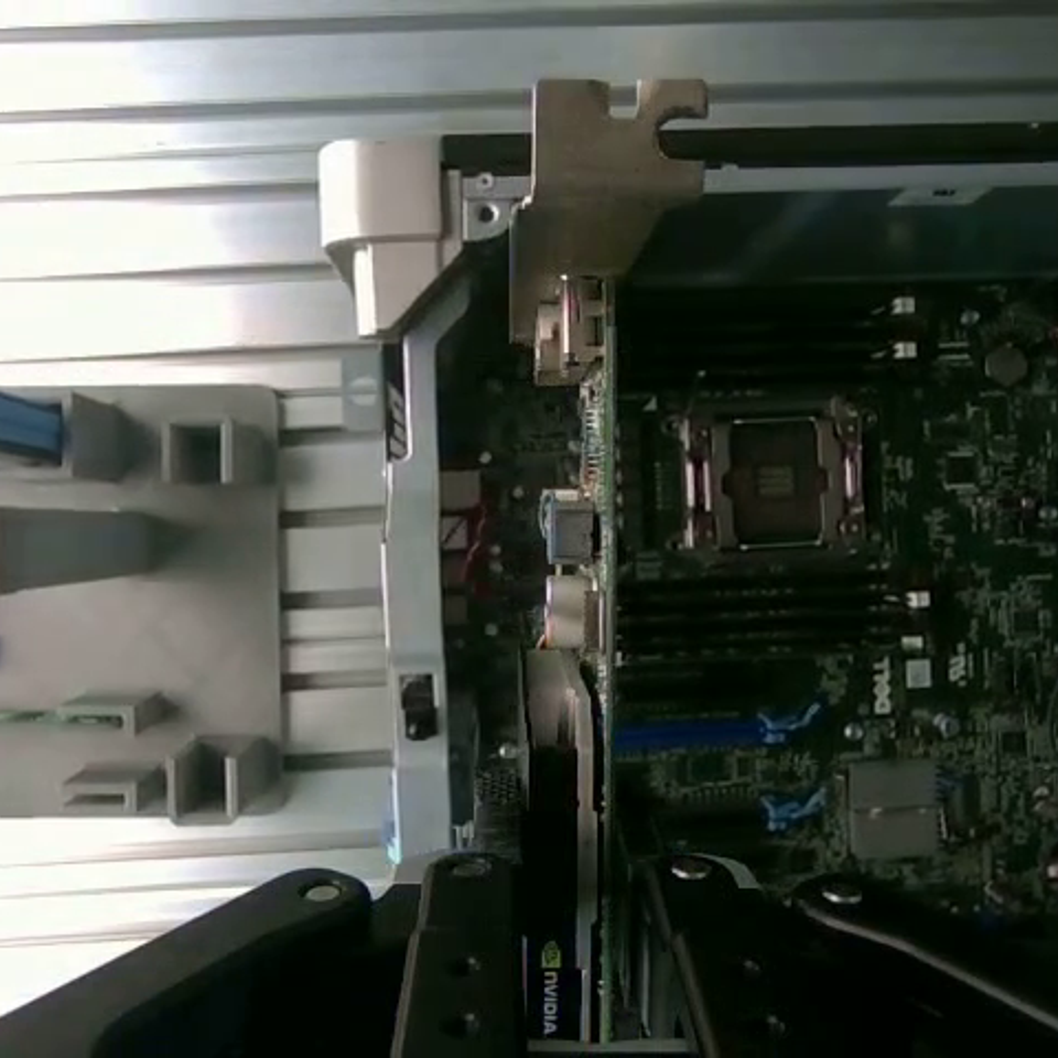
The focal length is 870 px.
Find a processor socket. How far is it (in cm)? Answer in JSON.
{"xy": [774, 479], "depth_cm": 40.7}
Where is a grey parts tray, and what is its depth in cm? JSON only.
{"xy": [98, 677], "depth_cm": 41.5}
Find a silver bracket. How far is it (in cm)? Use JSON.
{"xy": [602, 175], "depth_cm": 11.9}
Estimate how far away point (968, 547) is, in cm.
41.3
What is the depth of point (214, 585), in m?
0.417
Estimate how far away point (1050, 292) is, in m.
0.410
